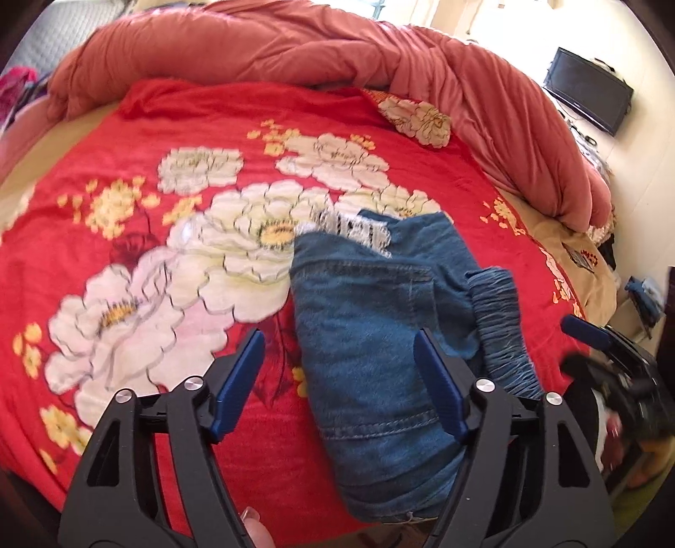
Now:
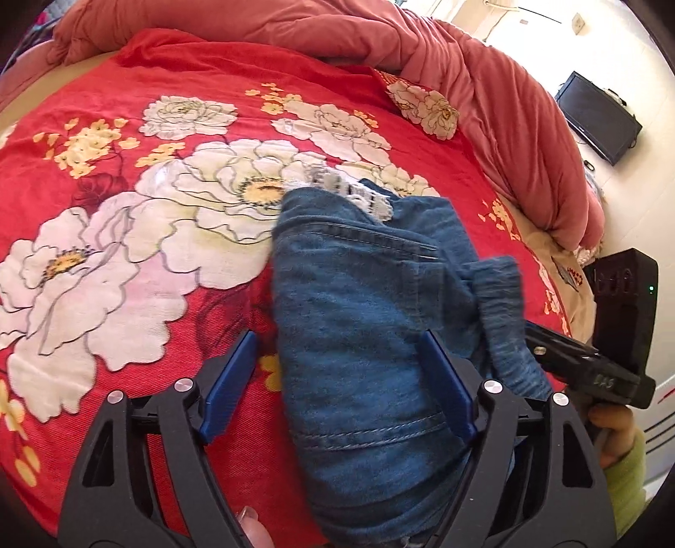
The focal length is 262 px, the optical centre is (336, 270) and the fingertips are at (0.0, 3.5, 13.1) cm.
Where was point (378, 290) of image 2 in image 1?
[380, 312]
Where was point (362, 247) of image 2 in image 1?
[362, 279]
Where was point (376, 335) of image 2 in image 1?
[377, 348]
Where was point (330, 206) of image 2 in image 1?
[332, 246]
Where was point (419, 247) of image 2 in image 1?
[412, 271]
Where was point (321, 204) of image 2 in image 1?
[325, 245]
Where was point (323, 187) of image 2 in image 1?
[326, 227]
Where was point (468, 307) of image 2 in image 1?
[465, 317]
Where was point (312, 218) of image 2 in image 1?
[318, 260]
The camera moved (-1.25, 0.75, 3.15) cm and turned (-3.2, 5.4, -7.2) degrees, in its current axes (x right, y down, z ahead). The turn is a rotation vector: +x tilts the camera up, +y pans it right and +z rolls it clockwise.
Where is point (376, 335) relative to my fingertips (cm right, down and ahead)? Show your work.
Match in image 1: (377, 348)
Lens distortion: small
With the camera's turn undone = (377, 348) rotated by (3.2, -5.4, 7.2) degrees = (343, 335)
Shift in x = 343 − 376 = -33 px
Pixels from centre = 343 − 336 = 7 px
Depth = (focal length × move right − pixels from centre × move ahead) / shift = (262 × (-1.25) − 7 × 3.15) / (-33) = (-327.5 − 22.05) / (-33) = -349.55 / (-33) = 10.6 cm
Right of the camera = (x − centre x) × depth / focal length = (376 − 336) × 10.6 / 262 = 1.6 cm
Down from the camera = (y − centre y) × depth / focal length = (335 − 270) × 10.6 / 262 = 2.6 cm
Offset = (right, down, depth) − fingertips = (1.6, 2.6, 10.6) − (0.0, 3.5, 13.1) = (1.6, -0.9, -2.5) cm
Between the fingers? maybe
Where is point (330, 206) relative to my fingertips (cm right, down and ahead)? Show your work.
Match in image 1: (332, 246)
Lens distortion: small
With the camera's turn undone = (332, 246) rotated by (3.2, -5.4, 7.2) degrees = (311, 229)
Shift in y = 229 − 206 = 23 px
Pixels from centre = 229 − 270 = -41 px
Depth = (focal length × move down − pixels from centre × move ahead) / shift = (262 × 0.75 − (-41) × 3.15) / 23 = (196.5 − (-129.15)) / 23 = 325.65 / 23 = 14.2 cm
Right of the camera = (x − centre x) × depth / focal length = (330 − 336) × 14.2 / 262 = -0.3 cm
Down from the camera = (y − centre y) × depth / focal length = (206 − 270) × 14.2 / 262 = -3.5 cm
Offset = (right, down, depth) − fingertips = (-0.3, -3.5, 14.2) − (0.0, 3.5, 13.1) = (-0.3, -7.0, 1.1) cm
Between the fingers? no
